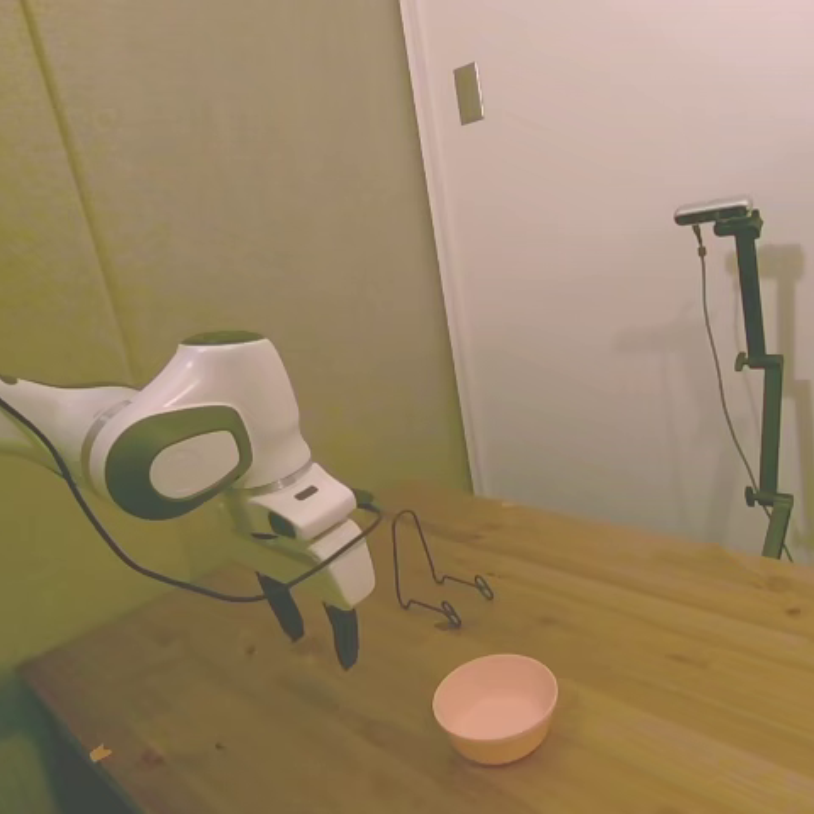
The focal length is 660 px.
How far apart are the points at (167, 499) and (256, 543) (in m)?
0.170
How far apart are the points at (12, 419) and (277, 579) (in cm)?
28.7
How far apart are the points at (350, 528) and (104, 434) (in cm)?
21.1
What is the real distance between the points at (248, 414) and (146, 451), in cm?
8.9
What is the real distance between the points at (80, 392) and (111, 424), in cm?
9.1
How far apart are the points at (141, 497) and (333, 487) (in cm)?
16.0
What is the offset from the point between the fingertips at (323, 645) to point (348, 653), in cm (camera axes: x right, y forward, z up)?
3.5, -3.5, 0.4
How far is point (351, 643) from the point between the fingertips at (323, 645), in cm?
5.4
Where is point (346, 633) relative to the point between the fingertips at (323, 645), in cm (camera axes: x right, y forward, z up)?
3.6, -4.6, 2.8
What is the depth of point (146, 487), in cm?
49.7
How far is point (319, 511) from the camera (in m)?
0.581
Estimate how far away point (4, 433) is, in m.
0.521
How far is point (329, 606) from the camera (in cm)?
63.6
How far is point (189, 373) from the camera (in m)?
0.537
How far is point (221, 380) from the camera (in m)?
0.546
